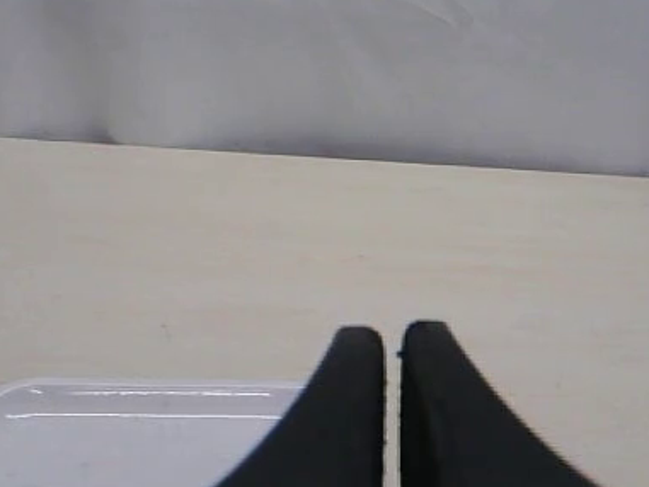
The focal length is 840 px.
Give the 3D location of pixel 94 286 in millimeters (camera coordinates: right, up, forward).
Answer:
(-142, -26, 534)

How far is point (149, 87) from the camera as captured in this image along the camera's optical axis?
681 mm

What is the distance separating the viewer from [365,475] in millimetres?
79

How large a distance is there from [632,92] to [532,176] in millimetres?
101

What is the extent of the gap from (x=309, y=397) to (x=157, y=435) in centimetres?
35.5

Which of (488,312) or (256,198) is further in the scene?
(256,198)

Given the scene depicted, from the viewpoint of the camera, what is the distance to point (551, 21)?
2.026ft

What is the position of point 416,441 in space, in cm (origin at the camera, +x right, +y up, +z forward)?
(1.1, -2.3, 9.8)

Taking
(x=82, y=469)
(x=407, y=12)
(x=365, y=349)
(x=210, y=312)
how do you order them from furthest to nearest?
(x=407, y=12) → (x=210, y=312) → (x=82, y=469) → (x=365, y=349)

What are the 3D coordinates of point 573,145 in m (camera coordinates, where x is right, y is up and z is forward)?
(0.203, 0.080, 0.675)

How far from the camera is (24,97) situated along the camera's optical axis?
0.697 m

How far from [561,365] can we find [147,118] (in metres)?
0.398

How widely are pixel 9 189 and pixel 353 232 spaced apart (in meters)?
0.262

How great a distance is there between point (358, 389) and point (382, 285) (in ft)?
1.457

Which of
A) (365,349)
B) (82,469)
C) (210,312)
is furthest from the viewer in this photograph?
(210,312)

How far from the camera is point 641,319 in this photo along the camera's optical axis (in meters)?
0.512

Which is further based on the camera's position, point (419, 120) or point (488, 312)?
point (419, 120)

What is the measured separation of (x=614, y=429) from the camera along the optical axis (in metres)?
0.430

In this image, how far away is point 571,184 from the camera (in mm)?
666

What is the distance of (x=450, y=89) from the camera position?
658mm

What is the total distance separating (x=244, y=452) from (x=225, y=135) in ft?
1.118

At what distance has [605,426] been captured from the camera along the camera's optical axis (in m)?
0.431

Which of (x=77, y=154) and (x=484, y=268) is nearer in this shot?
(x=484, y=268)
